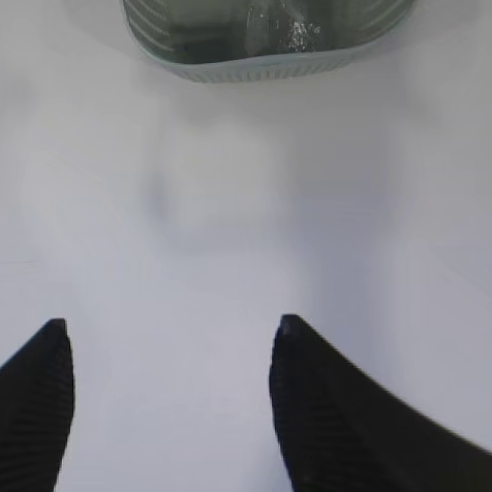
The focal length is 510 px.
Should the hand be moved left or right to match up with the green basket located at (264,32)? right
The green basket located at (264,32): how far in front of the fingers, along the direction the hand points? 25.9 centimetres
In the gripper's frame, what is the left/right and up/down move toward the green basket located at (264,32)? right 6.8 centimetres / up 4.9 centimetres
